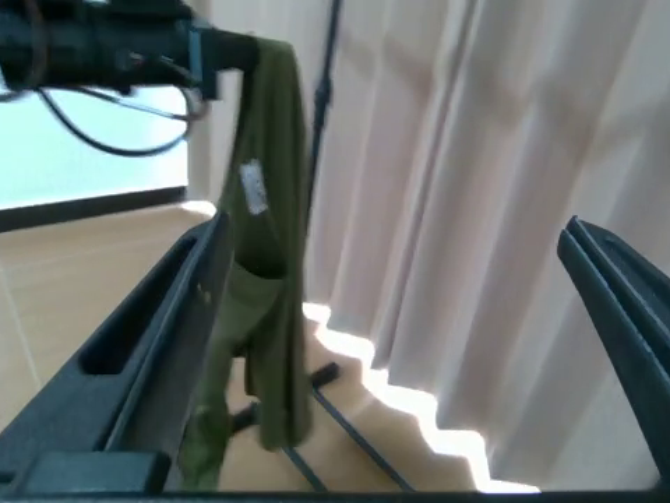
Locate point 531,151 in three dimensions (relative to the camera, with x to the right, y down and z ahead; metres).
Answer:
(0.340, -0.172, 0.757)

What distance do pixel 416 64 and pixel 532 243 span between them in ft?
1.336

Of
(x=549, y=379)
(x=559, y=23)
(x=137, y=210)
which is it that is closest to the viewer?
(x=559, y=23)

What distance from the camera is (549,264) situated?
0.818m

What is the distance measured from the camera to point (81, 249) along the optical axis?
5.266 feet

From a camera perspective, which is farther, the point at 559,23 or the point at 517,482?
the point at 517,482

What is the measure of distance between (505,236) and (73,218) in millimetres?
1619

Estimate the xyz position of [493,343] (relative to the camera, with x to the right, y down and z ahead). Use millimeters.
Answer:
(346, 200, 960)

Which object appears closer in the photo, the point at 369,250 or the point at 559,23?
the point at 559,23

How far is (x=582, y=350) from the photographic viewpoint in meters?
0.819

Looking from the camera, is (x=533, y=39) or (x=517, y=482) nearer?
(x=533, y=39)

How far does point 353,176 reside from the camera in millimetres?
1083

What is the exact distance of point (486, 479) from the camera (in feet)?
3.210

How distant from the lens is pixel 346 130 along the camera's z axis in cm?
105.5

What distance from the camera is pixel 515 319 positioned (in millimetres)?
908

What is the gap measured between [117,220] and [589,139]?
5.398 ft

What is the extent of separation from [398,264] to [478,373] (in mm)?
311

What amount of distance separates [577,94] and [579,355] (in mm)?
479

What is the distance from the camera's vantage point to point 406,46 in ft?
2.810

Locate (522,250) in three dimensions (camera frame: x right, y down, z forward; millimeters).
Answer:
(358, -1, 835)

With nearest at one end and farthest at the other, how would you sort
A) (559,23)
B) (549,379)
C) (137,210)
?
1. (559,23)
2. (549,379)
3. (137,210)

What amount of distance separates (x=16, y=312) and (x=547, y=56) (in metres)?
1.478

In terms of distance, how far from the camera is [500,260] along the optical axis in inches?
34.33
